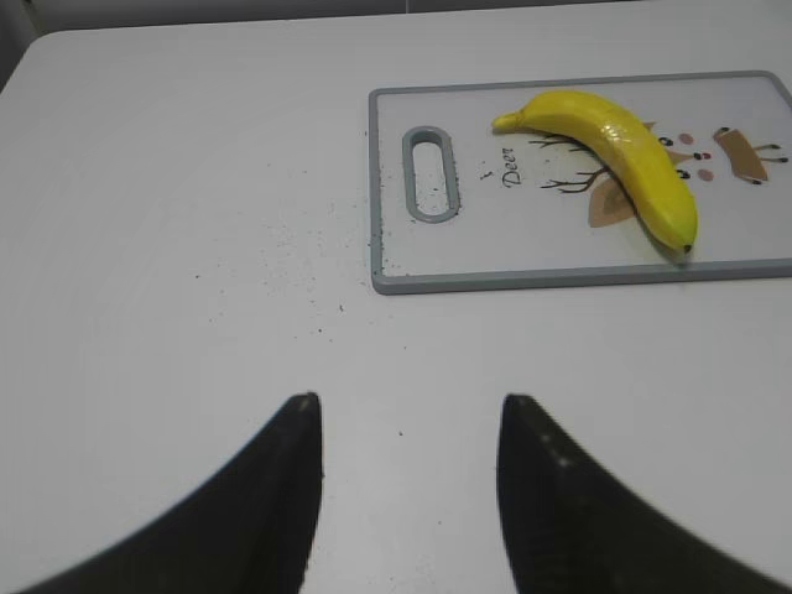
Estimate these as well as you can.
For the fingers to line up with the board at (521, 246), the hand should shift 0.082 meters to the right.
In the pointing direction, the distance still to close between the jaws and the board at (521, 246) is 0.307 meters.
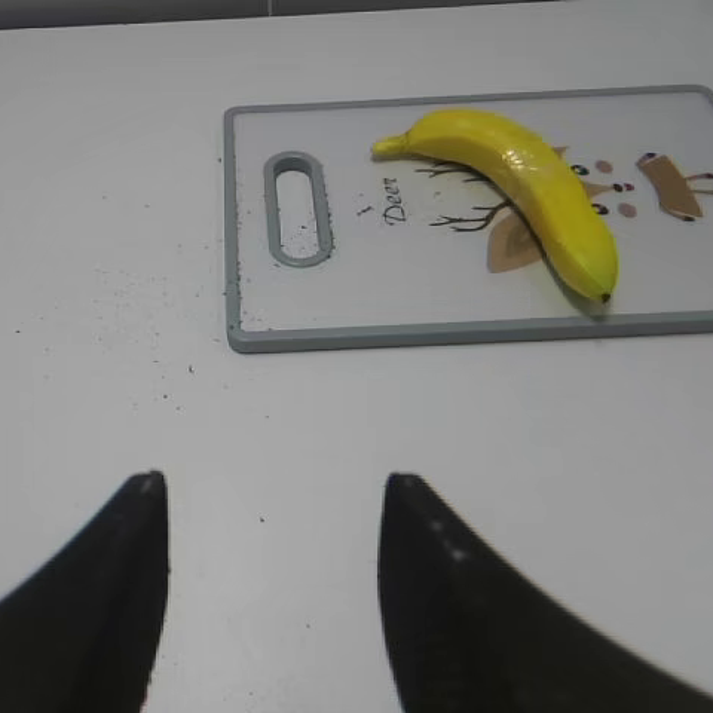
For the fingers to line up with the cutting board at (465, 334), the hand should shift 0.111 meters to the right.
In the pointing direction, the distance still to close between the jaws and the cutting board at (465, 334) is 0.283 meters.
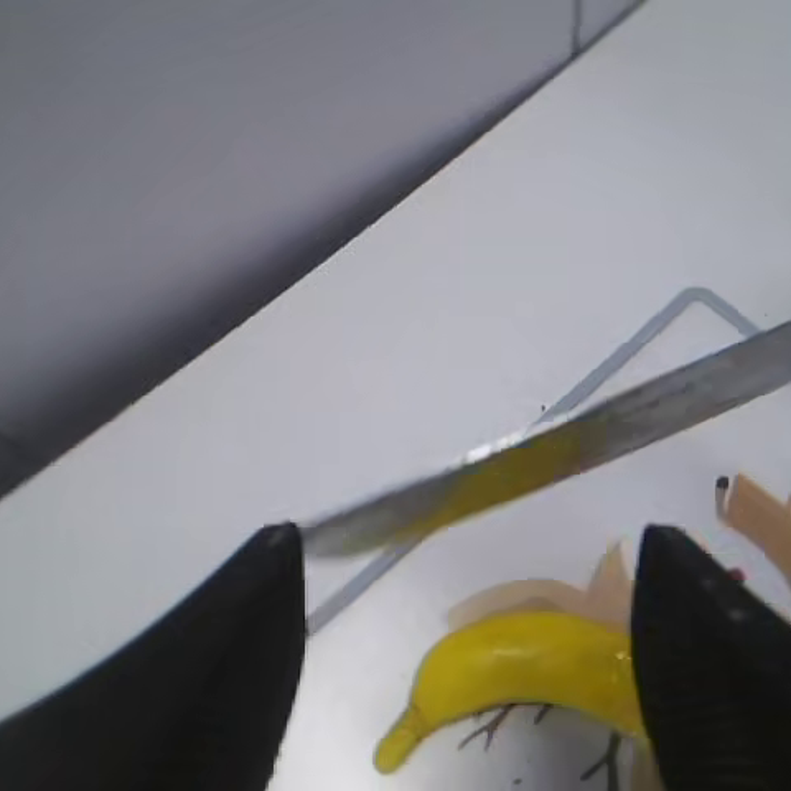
For the fingers to line up with the banana at (533, 674), the hand should shift 0.028 meters to the right.
In the pointing direction, the distance still to close between the jaws and the banana at (533, 674) is 0.153 meters.
